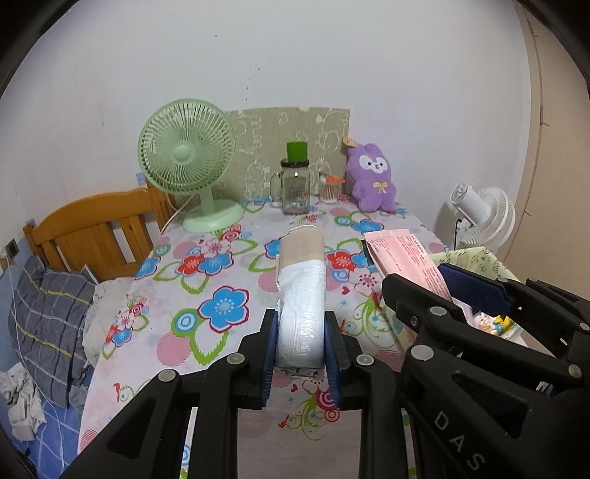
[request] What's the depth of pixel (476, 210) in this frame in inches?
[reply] 23.9 in
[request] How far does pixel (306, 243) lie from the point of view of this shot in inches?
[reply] 5.5 in
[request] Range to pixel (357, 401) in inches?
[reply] 2.4 in
